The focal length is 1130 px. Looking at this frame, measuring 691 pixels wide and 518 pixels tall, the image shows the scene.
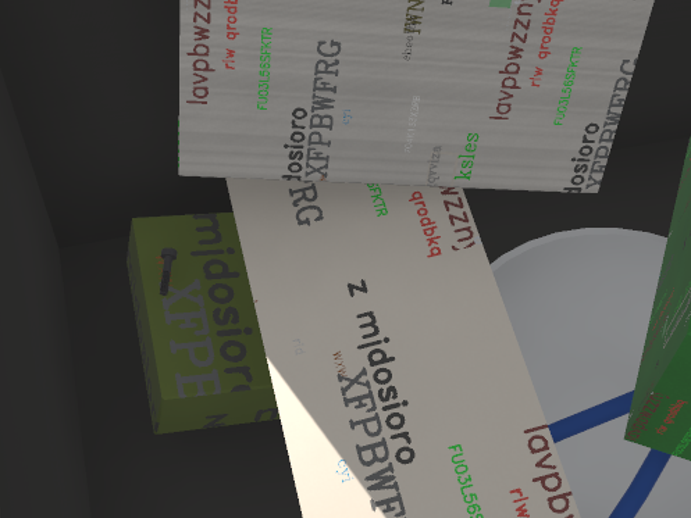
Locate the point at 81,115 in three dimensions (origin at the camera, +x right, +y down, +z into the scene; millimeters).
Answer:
(-94, -51, 406)

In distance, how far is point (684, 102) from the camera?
0.487m

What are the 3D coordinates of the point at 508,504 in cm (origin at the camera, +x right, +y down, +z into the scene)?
(4.1, 6.3, 28.9)

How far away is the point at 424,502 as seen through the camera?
0.956 ft

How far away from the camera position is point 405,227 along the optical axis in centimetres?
33.2

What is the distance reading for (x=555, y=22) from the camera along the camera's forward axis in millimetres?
297

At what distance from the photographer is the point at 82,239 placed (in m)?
0.468

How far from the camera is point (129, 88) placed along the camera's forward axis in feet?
1.311

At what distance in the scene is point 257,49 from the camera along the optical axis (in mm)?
297

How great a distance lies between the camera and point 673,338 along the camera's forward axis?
31.2 centimetres

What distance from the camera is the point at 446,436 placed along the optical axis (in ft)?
0.982
